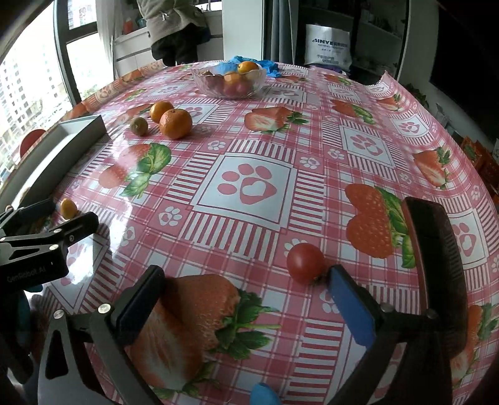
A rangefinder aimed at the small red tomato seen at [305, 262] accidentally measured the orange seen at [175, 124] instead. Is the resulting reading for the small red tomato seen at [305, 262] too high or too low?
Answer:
Too high.
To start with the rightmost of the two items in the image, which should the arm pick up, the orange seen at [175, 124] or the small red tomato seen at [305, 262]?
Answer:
The small red tomato.
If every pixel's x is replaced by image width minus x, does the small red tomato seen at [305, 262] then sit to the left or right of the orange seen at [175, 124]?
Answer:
Left.
